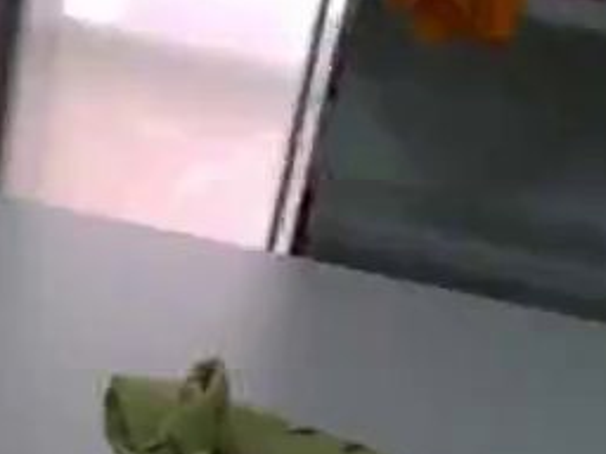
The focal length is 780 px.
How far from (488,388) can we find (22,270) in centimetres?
28.0

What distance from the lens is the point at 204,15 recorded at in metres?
1.70

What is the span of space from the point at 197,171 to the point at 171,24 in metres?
0.32

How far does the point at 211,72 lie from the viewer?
67.59 inches

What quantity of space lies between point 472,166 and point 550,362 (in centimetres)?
107.0

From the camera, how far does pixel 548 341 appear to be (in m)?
0.57

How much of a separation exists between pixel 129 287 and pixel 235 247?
0.17 m

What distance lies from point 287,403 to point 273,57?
1.41m

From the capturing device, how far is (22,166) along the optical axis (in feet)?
5.78

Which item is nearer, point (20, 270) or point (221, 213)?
point (20, 270)

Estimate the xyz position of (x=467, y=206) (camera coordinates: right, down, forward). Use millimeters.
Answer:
(291, -34, 1523)

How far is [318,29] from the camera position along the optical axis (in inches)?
65.68

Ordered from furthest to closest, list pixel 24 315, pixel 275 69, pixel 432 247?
pixel 275 69, pixel 432 247, pixel 24 315

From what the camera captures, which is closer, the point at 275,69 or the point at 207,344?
the point at 207,344

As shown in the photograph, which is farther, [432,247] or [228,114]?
[228,114]

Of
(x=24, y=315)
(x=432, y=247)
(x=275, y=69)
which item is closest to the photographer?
(x=24, y=315)

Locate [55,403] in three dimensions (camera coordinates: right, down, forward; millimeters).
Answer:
(-103, 74, 311)

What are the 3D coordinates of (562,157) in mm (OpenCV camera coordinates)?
(465, -125, 1571)

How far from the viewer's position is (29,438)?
280 millimetres

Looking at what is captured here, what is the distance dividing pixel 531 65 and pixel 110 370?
1.32 metres

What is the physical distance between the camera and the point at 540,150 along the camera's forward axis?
1.57 m

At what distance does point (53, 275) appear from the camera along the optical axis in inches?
18.24

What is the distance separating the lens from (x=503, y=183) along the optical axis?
62.07 inches
